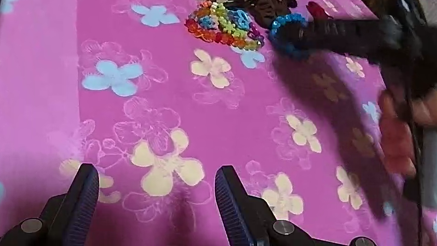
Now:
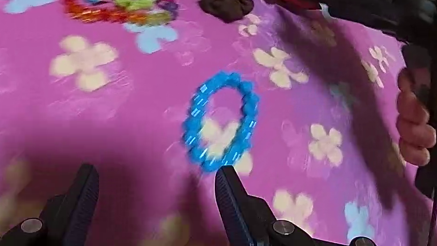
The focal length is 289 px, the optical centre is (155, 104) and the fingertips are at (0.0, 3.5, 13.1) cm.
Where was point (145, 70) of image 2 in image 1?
[250, 79]
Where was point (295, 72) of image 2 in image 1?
[339, 92]
